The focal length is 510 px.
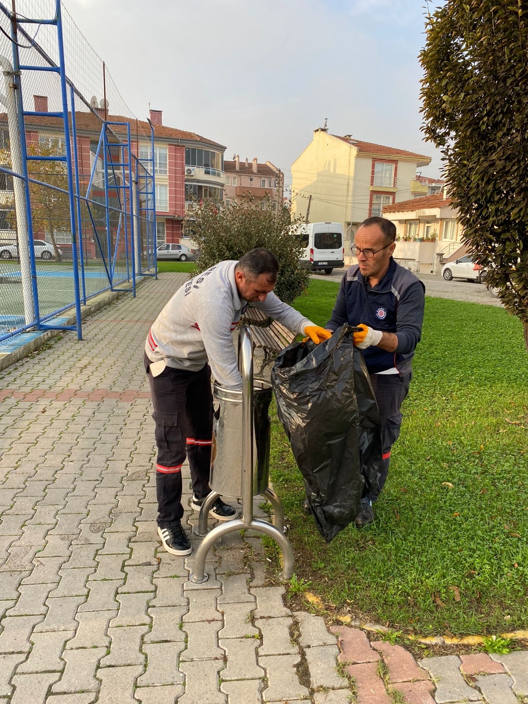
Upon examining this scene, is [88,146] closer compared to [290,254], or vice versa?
[290,254]

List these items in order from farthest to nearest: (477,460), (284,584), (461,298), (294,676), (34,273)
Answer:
(461,298)
(34,273)
(477,460)
(284,584)
(294,676)

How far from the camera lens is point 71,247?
27.2ft

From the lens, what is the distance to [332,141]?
48.1 metres

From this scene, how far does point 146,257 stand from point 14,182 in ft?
45.6

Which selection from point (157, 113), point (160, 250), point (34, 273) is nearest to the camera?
point (34, 273)

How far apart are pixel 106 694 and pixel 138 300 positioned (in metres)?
12.2

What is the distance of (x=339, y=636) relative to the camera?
222 centimetres

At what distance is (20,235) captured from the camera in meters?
6.91

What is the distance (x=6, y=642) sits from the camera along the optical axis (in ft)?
7.04

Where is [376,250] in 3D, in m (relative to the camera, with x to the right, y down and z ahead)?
(0.56, -0.51, 2.57)

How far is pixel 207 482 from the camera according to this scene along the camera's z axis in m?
3.21

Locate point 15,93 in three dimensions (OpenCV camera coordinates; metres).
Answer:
(-3.26, -3.40, 6.75)

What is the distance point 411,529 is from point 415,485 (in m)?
0.58

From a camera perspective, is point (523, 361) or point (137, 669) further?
point (523, 361)

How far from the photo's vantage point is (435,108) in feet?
13.2

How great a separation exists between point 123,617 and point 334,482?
3.69 ft

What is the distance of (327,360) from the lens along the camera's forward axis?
7.67ft

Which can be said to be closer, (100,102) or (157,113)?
(100,102)

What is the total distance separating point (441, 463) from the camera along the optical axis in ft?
12.6

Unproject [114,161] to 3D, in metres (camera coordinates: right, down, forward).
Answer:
(-4.11, -5.24, 14.18)

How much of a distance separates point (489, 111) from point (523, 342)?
19.6ft

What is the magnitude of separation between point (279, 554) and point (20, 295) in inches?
227
